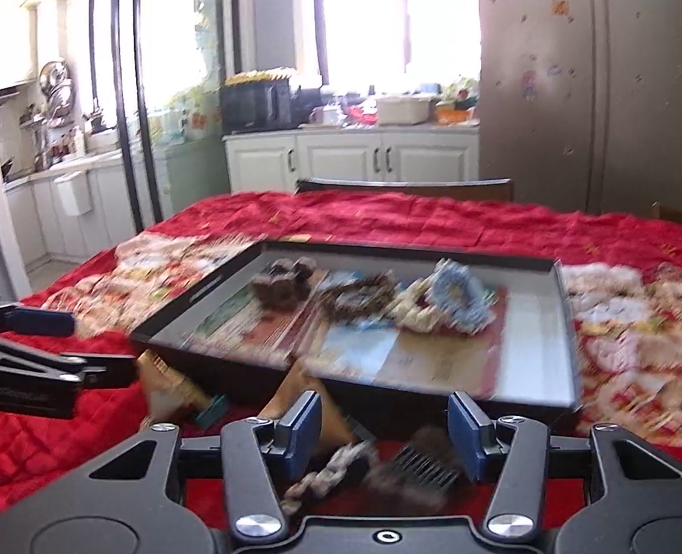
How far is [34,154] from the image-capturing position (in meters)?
3.111

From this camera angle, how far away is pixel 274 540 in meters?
0.052

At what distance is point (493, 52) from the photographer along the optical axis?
1.211 m

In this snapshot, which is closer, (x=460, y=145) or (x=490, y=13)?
(x=490, y=13)

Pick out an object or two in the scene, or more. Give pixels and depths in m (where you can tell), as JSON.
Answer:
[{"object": "blue scrunchie", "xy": [457, 296], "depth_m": 0.340}, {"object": "braided band", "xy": [339, 472]}, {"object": "brown fuzzy hair clip", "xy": [281, 279], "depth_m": 0.383}, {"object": "black shallow box", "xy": [418, 400], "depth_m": 0.221}, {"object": "brown scrunchie", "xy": [357, 292], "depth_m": 0.383}]

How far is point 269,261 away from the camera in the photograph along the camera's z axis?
480mm

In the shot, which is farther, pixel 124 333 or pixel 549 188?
pixel 549 188

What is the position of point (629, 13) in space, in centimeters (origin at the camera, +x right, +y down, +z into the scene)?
(88.9, -87.2, 95.3)

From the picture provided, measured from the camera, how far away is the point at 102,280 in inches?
20.51

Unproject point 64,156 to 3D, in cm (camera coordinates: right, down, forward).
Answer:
(-245.1, -106.7, 311.0)

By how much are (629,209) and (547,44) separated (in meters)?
0.621

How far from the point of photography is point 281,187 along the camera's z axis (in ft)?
7.122

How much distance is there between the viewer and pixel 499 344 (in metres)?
0.312

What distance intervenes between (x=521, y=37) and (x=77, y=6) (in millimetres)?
3862

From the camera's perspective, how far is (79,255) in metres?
2.916

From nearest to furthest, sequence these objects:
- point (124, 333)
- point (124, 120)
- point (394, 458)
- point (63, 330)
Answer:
point (394, 458), point (63, 330), point (124, 333), point (124, 120)

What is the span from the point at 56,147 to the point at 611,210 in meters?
4.029

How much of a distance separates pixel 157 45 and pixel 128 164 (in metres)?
0.667
